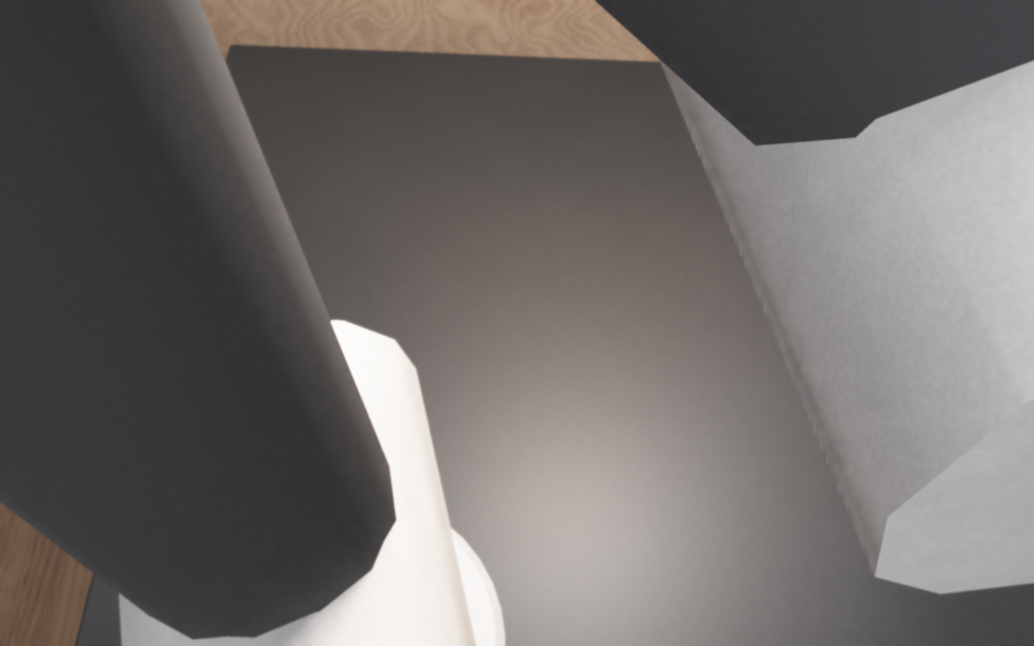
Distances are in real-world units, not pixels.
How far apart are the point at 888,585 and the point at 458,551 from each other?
0.669 ft

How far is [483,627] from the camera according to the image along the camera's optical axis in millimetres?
472

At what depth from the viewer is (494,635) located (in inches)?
18.51

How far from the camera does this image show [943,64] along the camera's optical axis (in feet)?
0.323

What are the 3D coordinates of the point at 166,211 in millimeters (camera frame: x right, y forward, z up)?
(-52, 163, 17)

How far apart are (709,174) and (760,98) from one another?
47mm

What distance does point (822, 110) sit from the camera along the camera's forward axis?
0.355 feet

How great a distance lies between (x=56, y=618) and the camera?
1.121 metres

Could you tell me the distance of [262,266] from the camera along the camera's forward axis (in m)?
0.200

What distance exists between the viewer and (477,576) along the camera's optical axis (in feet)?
1.586

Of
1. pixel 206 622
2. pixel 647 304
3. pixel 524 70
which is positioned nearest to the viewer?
pixel 206 622

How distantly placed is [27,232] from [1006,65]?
4.66 inches

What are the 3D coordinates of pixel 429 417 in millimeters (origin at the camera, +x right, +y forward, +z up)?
(-45, 562, -49)

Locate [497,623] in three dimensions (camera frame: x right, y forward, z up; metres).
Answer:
(-0.009, 0.474, -0.130)

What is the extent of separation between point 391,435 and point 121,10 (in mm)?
224

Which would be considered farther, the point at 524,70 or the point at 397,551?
the point at 524,70

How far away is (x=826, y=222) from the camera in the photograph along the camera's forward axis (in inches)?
4.60

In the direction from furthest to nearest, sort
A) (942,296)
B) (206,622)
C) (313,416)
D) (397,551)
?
(397,551) > (206,622) > (313,416) > (942,296)

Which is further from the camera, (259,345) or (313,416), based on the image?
(313,416)

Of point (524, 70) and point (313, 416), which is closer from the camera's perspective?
point (313, 416)

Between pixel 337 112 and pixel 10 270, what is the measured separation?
1.749 ft

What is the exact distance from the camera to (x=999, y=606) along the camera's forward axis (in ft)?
1.679

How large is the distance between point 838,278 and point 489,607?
1.264 ft
